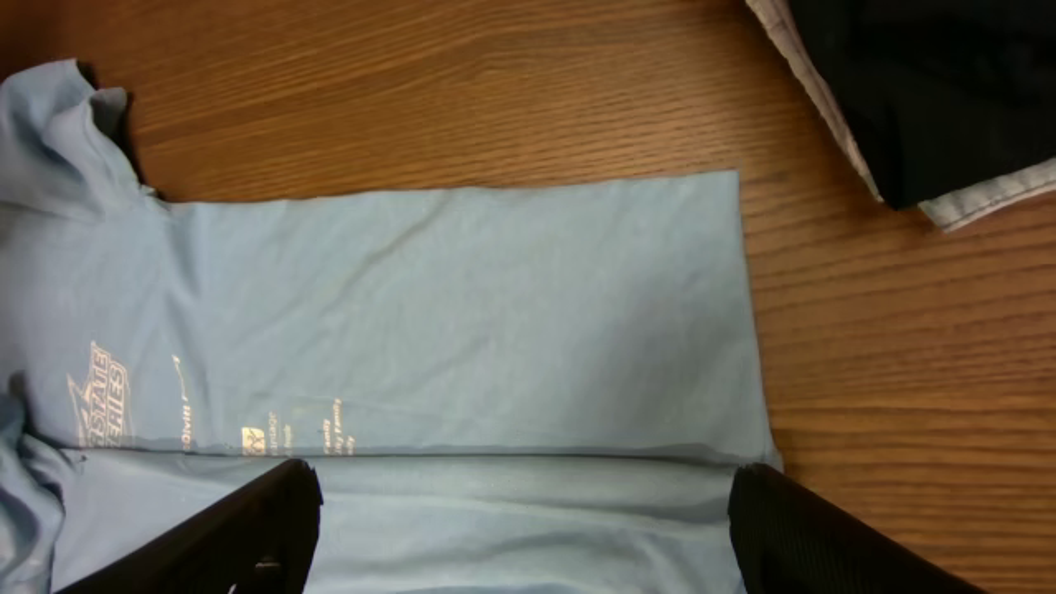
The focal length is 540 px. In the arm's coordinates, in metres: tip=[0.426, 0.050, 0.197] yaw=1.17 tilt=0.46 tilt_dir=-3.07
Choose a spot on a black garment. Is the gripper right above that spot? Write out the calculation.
Black garment: at (936, 66)
Spot straight below the gripper: (607, 351)
Offset right in the picture: about 0.105 m
Offset up in the picture: about 0.102 m
Picture right, in the arm's axes = (cos(yaw), sin(yaw)) = (cos(1.17), sin(1.17)) = (0.390, 0.921)
Picture up, in the arm's axes = (-sin(yaw), cos(yaw)) = (-0.921, 0.390)
Move = offset right * picture right + offset up * picture up = 0.105 * (0.390, 0.921) + 0.102 * (-0.921, 0.390) = (-0.053, 0.136) m
Goal = tip + move = (0.426, 0.050) + (-0.053, 0.136) = (0.373, 0.186) m
Distance to move = sqrt((-0.053)^2 + 0.136^2) = 0.146 m
Lined up (within 0.02 m)? 0.146 >= 0.02, so no
